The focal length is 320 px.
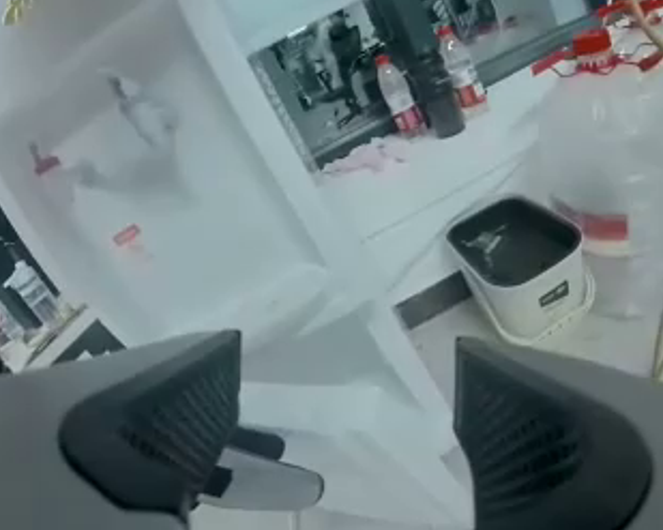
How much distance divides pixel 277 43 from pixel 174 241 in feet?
2.51

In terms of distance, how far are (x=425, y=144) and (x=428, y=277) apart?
1.028ft

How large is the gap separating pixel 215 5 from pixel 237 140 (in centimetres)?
12.1

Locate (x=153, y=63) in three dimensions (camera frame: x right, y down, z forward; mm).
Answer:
(-163, -171, 233)

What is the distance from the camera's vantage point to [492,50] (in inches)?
35.34

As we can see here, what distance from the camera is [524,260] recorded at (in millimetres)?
600

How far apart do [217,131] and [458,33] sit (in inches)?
39.58

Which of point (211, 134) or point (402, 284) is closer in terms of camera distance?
point (211, 134)

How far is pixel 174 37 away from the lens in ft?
0.72

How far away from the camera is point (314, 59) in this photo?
827 mm

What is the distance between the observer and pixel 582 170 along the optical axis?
0.43 meters

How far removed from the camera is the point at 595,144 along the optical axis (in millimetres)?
382

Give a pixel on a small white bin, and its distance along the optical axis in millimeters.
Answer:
[524,262], 596 millimeters

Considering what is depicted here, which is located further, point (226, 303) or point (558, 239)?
point (558, 239)

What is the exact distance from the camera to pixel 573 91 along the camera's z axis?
0.40 meters

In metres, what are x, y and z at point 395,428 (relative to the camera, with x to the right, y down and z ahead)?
(0.111, 0.294, 0.574)

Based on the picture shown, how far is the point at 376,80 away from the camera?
864 mm

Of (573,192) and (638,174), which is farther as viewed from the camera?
(573,192)
